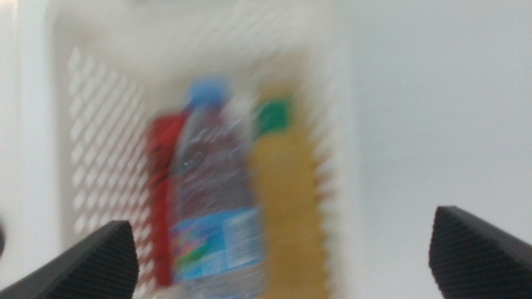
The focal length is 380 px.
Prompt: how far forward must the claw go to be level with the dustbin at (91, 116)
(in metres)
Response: 0.161 m in the pointing direction.

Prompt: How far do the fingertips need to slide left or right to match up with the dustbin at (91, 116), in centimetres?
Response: Around 12.8 cm to the left.

